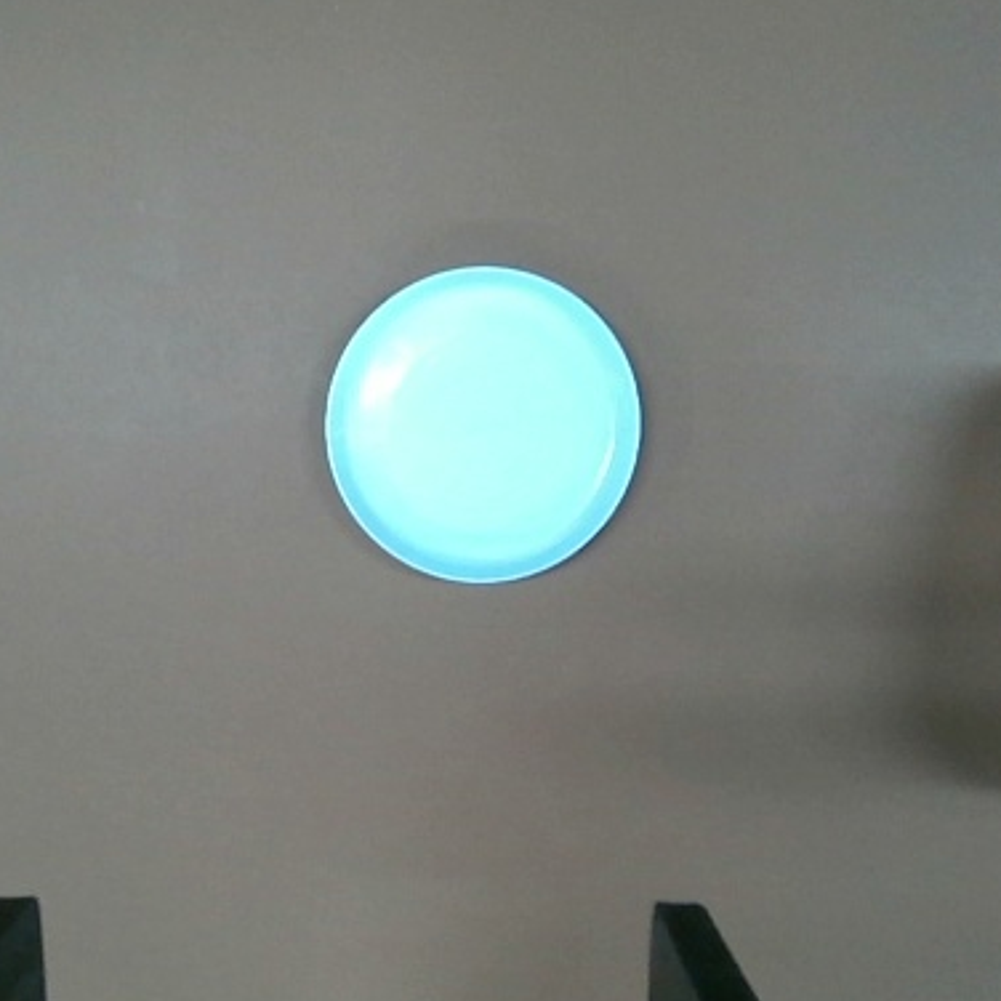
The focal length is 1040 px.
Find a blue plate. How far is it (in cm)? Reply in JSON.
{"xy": [483, 413], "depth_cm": 62.2}
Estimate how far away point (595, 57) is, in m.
0.598
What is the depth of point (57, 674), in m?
0.666
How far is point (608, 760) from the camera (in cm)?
64.6
